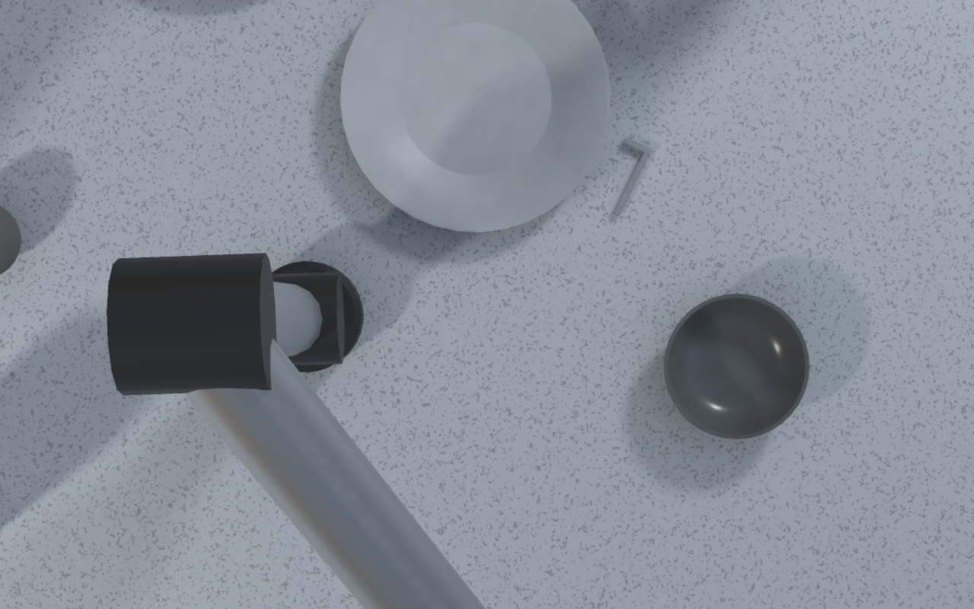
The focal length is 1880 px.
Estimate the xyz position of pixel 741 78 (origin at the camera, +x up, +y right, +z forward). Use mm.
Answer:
(166, 188, 1388)

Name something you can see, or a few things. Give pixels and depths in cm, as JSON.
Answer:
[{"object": "plate", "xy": [475, 107], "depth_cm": 138.4}]

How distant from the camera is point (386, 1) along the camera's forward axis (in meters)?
1.367

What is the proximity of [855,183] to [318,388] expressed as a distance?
42.4 cm

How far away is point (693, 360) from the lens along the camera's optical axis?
1386mm

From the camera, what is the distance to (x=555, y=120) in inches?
54.40

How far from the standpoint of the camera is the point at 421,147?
138.4 cm

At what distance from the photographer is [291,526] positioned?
4.566ft

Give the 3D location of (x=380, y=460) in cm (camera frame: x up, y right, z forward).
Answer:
(-11.5, -7.9, 139.1)

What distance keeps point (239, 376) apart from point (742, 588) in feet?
2.182

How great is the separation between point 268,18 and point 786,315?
0.437 meters

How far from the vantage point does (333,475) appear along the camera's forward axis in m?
0.871

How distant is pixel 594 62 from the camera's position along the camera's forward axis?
1.370 meters

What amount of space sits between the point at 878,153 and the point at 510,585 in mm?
419

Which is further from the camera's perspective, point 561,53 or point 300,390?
point 561,53

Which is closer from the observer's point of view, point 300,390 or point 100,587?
point 300,390

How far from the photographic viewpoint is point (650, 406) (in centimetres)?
139.1
